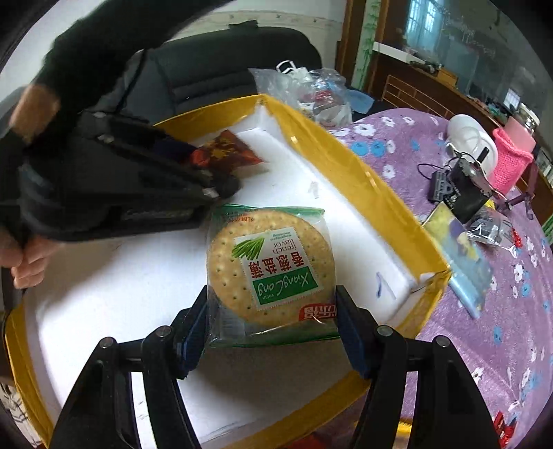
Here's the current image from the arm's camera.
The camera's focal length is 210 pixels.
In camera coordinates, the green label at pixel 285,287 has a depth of 0.11 m.
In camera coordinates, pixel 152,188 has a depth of 0.06 m.
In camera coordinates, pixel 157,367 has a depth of 0.05 m.
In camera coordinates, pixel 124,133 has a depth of 0.10 m.
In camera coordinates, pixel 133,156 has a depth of 0.07 m.
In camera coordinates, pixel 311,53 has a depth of 0.85 m.
